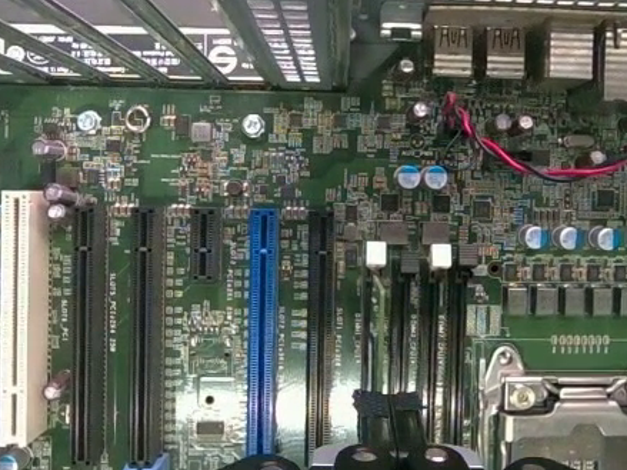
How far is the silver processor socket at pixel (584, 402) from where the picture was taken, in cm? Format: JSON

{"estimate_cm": 20.0}

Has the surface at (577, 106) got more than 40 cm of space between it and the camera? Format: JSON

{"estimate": false}

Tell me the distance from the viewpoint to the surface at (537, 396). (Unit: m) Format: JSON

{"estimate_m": 0.203}

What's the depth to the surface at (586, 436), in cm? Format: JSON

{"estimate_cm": 20.4}

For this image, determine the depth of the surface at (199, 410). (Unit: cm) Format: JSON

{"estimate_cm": 21.3}

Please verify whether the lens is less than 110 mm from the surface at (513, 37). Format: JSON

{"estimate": false}

